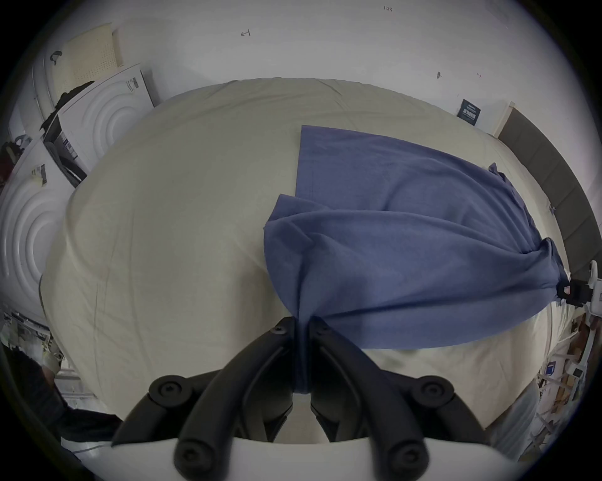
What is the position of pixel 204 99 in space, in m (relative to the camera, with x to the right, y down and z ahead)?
(-0.335, -0.493, 0.428)

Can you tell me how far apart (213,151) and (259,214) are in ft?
0.536

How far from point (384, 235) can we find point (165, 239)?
0.239 metres

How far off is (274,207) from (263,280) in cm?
7.8

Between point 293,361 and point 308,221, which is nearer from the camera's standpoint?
point 293,361

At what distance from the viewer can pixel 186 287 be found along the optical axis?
0.145m

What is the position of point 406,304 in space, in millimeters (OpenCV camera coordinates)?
(94, 57, 136)

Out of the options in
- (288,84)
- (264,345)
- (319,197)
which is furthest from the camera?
(288,84)

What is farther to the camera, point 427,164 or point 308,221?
point 427,164

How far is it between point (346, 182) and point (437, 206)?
126 millimetres

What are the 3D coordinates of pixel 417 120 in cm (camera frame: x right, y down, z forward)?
(31.8, -33.3, 34.6)

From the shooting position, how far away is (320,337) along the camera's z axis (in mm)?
79

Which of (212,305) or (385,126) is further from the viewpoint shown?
(385,126)

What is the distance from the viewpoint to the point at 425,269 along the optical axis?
0.488 ft

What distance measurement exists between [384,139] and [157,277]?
370 mm

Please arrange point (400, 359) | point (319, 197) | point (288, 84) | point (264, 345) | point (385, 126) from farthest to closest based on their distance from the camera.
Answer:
point (288, 84) → point (385, 126) → point (319, 197) → point (400, 359) → point (264, 345)

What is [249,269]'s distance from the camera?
6.12 inches

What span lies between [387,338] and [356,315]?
0.120 ft

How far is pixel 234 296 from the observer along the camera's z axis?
14.4cm

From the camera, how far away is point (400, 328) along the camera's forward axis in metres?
0.127

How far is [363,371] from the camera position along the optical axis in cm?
5.3

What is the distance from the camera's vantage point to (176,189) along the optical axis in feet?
0.669

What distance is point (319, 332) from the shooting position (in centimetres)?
8.4
